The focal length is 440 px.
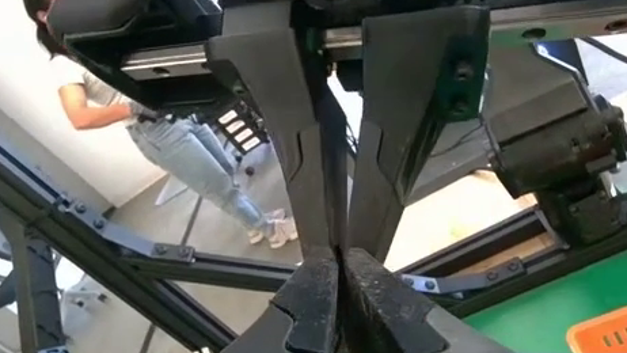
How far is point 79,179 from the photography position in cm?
371.8

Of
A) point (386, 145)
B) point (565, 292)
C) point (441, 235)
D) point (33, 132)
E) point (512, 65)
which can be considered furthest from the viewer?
point (33, 132)

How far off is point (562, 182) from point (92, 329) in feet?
10.49

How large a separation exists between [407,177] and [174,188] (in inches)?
149.19

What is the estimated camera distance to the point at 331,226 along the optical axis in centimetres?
12.0

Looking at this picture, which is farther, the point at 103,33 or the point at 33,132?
the point at 33,132

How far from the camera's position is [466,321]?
0.40 metres

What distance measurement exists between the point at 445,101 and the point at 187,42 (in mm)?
87

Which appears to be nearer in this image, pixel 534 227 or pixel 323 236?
pixel 323 236

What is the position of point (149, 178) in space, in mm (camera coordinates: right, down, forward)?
(-1409, 20, 3778)

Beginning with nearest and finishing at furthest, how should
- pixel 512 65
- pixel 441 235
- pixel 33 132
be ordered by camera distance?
pixel 512 65 < pixel 441 235 < pixel 33 132

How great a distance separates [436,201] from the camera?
54.6cm

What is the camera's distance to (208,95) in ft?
0.56

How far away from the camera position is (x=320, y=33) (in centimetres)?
13.5

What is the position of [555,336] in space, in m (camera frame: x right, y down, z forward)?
(0.191, 0.126, 0.344)

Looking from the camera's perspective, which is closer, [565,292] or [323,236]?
[323,236]

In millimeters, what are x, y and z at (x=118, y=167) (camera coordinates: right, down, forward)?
(-1645, -72, 3699)

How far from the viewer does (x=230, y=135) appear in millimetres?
1594

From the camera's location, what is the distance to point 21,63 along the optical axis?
320.4 cm

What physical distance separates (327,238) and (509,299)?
1.100ft

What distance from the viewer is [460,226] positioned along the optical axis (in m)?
0.49

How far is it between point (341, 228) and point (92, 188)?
4.15 meters
